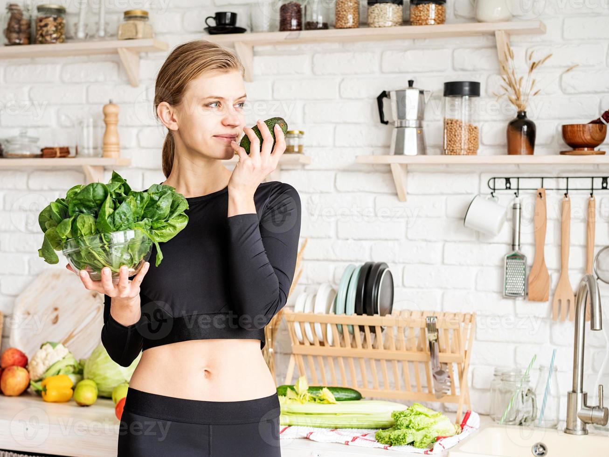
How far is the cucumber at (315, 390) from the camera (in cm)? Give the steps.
Endpoints: (276, 391), (361, 394)
Real span ~ 24.6 cm
Span in pixels = sqrt((361 - 276)**2 + (394 - 391)**2) = 85 px
Focal length ~ 790 px
Distance from the camera = focal length * real span / span in pixels = 790 * 24.6 / 85 = 228.6 cm
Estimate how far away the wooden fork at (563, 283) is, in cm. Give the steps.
Endpoints: (564, 194), (564, 320)
Real span ~ 37.5 cm
Span in pixels = 320 - 194 = 126 px
Distance from the camera = focal length * real span / span in pixels = 790 * 37.5 / 126 = 235.1 cm
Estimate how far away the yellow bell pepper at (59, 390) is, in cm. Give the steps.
Endpoints: (41, 390), (73, 390)
Real span ~ 9.9 cm
Span in pixels = 73 - 41 = 32 px
Distance from the camera = focal length * real span / span in pixels = 790 * 9.9 / 32 = 244.4 cm
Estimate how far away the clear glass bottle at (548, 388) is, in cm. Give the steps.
Endpoints: (548, 366), (547, 427)
Real span ~ 18.6 cm
Span in pixels = sqrt((548 - 547)**2 + (427 - 366)**2) = 61 px
Distance from the camera = focal length * real span / span in pixels = 790 * 18.6 / 61 = 240.9 cm
